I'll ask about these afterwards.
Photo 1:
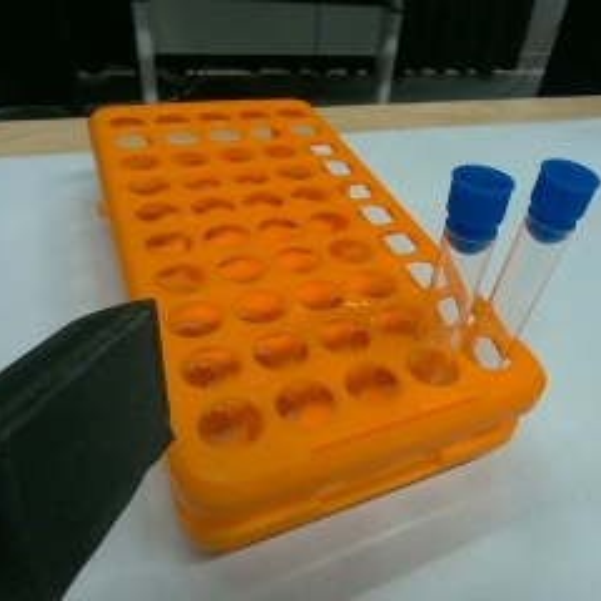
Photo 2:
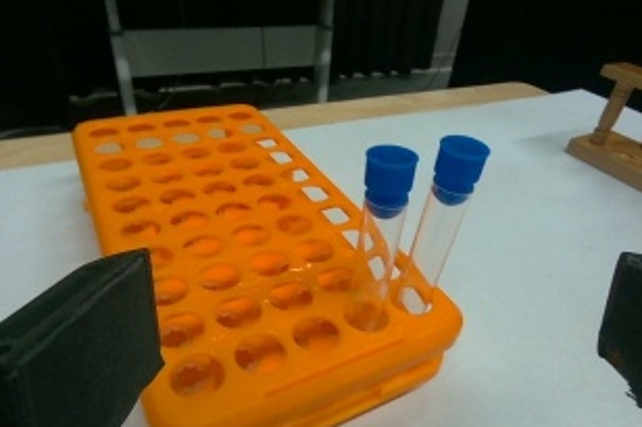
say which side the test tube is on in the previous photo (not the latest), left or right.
right
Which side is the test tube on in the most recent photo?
right
